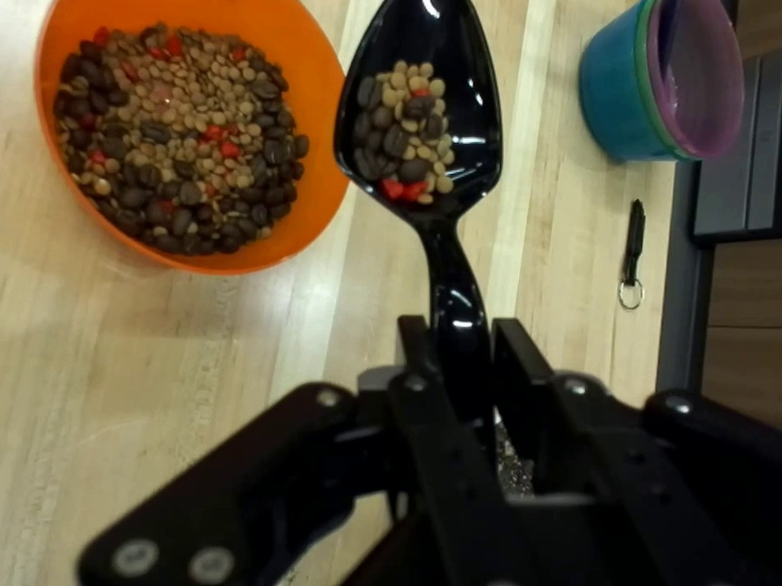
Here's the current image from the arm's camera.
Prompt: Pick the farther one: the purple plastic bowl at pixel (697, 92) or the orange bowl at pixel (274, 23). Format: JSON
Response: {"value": "purple plastic bowl"}

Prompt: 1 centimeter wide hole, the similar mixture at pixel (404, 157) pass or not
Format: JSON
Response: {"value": false}

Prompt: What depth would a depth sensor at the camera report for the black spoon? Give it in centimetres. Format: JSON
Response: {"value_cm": 16.8}

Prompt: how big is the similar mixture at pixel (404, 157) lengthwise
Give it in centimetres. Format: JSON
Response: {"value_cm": 3.9}

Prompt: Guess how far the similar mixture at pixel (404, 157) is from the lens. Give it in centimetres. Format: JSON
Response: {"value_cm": 17.0}

